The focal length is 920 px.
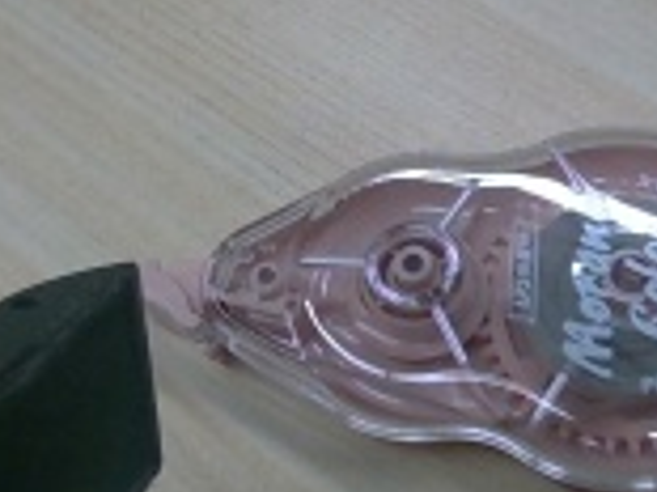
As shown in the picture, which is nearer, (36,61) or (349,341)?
(349,341)

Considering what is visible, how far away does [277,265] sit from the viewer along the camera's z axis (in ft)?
0.439

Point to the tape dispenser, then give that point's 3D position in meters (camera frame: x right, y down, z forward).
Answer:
(553, 303), at (0.030, 0.008, 0.119)

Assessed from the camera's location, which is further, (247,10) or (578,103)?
(247,10)

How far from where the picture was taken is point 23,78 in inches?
6.59

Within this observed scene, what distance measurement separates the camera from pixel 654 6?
15.3 centimetres

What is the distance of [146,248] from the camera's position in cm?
14.8

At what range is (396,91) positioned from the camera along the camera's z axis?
0.154 m

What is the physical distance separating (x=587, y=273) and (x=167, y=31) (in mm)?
88

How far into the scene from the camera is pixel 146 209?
151 mm

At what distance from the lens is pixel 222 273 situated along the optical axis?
13.5 cm

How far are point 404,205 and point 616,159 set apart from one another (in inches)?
1.26

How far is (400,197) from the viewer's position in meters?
0.132

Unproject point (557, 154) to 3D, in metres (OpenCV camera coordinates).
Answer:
(0.034, -0.013, 0.133)

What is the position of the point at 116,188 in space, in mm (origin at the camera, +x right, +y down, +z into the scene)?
(-32, -9, 154)

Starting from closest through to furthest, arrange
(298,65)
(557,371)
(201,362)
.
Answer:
(557,371) → (201,362) → (298,65)

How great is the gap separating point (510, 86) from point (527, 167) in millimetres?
24

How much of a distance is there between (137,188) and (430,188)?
0.048 m
